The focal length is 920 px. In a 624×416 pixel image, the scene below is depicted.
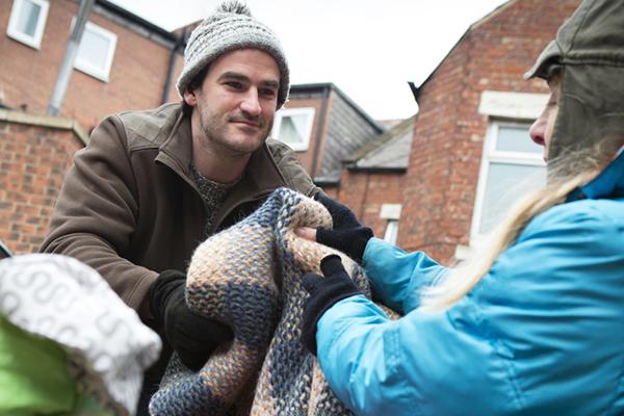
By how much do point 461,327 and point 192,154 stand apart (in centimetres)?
159

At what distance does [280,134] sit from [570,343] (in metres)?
21.1

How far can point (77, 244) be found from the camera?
2705 millimetres

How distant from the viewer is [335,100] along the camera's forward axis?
2191 centimetres

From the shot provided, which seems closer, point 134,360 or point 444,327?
point 134,360

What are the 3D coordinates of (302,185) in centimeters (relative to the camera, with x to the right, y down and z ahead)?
(-3, -8, 312)

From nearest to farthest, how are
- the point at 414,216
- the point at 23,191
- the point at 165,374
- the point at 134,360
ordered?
1. the point at 134,360
2. the point at 165,374
3. the point at 23,191
4. the point at 414,216

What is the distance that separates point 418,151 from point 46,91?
1253 cm

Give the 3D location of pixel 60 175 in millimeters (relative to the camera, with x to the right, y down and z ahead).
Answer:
(-2424, -316, 8922)

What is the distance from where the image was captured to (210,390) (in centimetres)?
233

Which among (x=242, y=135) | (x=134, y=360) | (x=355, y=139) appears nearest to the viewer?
(x=134, y=360)

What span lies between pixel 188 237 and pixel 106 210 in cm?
30

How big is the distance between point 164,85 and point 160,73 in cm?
36

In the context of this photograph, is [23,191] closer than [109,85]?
Yes

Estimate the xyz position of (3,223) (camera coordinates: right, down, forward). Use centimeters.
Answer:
(-299, 15, 898)

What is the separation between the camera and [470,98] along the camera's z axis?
459 inches

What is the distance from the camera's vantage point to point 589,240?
1649mm

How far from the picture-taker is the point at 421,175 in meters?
11.9

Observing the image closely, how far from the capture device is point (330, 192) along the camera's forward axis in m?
17.0

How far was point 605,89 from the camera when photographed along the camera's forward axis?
186 cm

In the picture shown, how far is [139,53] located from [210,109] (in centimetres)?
2127

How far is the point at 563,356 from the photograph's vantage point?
5.32 feet

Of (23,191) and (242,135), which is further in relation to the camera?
(23,191)
